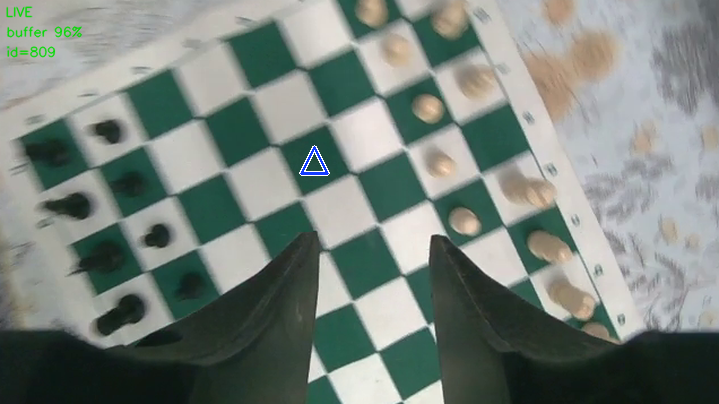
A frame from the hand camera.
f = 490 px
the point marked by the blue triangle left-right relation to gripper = Left.
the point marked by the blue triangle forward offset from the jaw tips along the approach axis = 12.9 centimeters.
